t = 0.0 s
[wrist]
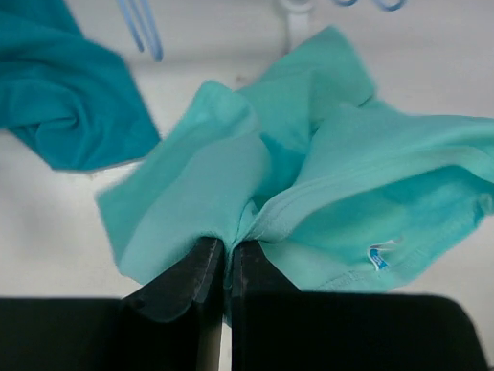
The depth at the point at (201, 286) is 3.3 inches.
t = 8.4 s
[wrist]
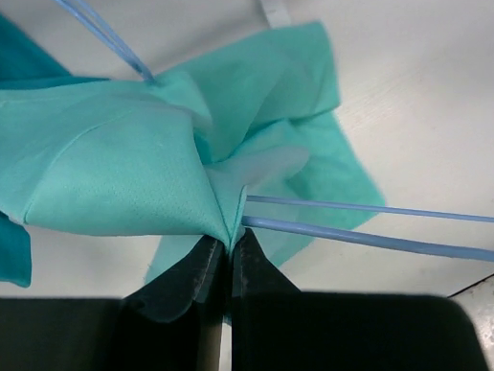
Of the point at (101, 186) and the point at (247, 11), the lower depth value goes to the point at (101, 186).
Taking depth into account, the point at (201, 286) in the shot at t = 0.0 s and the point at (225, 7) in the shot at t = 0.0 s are 20.8 inches apart.
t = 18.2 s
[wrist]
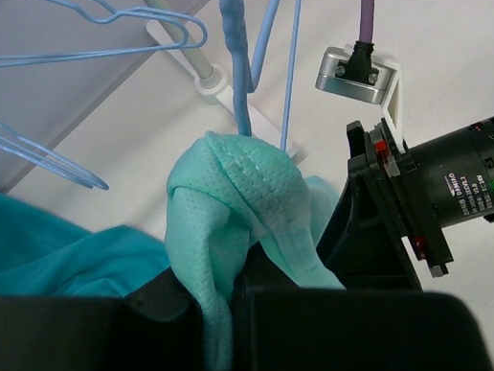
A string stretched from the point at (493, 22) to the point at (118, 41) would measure 22.9 inches.
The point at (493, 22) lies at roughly 21.0 inches from the camera.
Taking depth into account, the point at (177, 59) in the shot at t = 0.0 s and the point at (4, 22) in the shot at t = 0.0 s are 8.4 inches apart.
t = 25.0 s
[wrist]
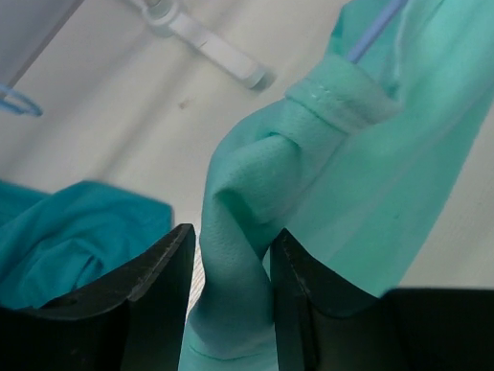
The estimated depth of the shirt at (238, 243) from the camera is 4.9 inches.
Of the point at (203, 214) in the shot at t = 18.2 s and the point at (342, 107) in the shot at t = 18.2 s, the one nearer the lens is the point at (203, 214) in the shot at t = 18.2 s.
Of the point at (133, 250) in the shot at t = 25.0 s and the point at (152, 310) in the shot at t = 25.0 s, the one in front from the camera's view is the point at (152, 310) in the shot at t = 25.0 s.
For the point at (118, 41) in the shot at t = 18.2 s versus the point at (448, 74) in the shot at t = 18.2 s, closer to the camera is the point at (448, 74) in the shot at t = 18.2 s.
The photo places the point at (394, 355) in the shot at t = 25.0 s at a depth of 1.3 inches.
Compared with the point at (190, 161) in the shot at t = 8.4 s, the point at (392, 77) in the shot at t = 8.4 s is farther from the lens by 14.9 inches.
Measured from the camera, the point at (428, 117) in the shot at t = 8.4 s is 20.8 inches away.
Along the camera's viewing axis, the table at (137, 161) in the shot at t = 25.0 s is 19.6 inches out.
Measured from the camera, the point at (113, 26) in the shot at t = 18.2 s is 24.4 inches away.
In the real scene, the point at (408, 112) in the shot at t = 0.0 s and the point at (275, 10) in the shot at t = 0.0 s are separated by 9.8 inches, point to point.
